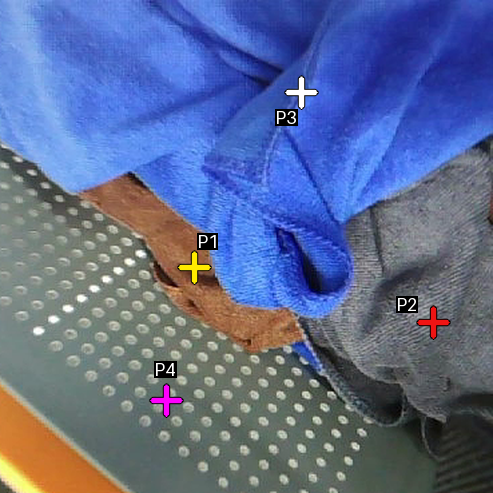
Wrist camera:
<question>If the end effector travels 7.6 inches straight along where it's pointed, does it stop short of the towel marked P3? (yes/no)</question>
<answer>no</answer>
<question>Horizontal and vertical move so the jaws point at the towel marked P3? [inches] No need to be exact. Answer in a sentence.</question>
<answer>Centering the claw on the towel marked P3 means moving it 2 inches to the right and 2 inches up.</answer>
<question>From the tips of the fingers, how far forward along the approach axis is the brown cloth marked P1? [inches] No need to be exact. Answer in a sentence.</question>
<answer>Counting only the direction the gripper points, the brown cloth marked P1 is ahead of the jaw tips by 8 inches.</answer>
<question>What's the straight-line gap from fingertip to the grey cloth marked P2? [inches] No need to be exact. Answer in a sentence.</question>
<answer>The grey cloth marked P2 lies roughly 7 inches from the fingertips.</answer>
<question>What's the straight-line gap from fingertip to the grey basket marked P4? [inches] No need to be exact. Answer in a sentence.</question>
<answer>The distance separating the grey basket marked P4 from the fingertips is 7 inches.</answer>
